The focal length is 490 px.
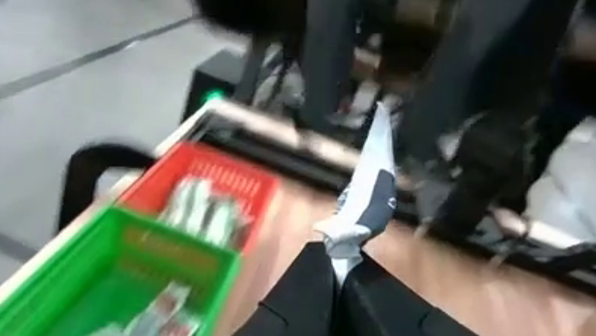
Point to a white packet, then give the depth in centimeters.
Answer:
(368,192), 10.1 centimeters

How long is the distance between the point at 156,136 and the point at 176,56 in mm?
1385

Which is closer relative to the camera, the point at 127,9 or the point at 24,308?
the point at 24,308

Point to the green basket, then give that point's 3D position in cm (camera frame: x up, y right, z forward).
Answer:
[115,289], at (-9.4, -14.1, 37.3)

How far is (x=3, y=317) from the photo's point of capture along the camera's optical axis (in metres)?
0.26

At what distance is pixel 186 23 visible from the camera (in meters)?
4.52

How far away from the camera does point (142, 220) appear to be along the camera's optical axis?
375 millimetres

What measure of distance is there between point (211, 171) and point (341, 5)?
14.94 inches

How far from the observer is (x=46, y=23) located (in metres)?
3.31

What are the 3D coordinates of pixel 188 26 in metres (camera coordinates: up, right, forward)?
(1.266, -0.985, 4.435)

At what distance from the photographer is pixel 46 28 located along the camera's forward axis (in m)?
3.23

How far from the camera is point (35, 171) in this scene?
1.88 meters

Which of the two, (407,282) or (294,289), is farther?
(407,282)

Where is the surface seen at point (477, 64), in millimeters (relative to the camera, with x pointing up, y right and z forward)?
(28, 48, 134)

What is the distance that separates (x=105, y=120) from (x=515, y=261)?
7.252 ft

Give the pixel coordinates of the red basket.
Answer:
(207,192)

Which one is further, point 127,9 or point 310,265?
point 127,9

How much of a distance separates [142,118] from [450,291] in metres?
2.32

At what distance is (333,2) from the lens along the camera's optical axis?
0.491 ft

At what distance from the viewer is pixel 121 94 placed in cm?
277.0
